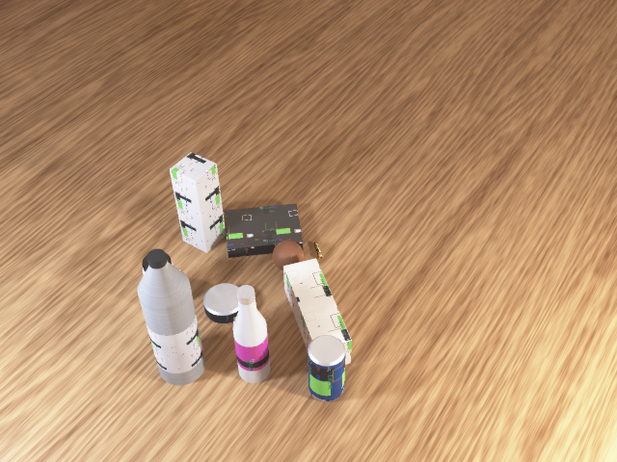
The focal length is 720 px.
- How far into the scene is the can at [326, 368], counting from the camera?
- 1.24 metres
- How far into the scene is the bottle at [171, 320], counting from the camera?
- 1.22 metres
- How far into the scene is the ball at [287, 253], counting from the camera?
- 1.50 metres
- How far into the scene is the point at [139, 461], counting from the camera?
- 1.24 metres
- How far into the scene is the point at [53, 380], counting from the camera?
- 1.36 metres
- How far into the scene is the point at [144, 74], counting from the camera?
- 2.10 metres
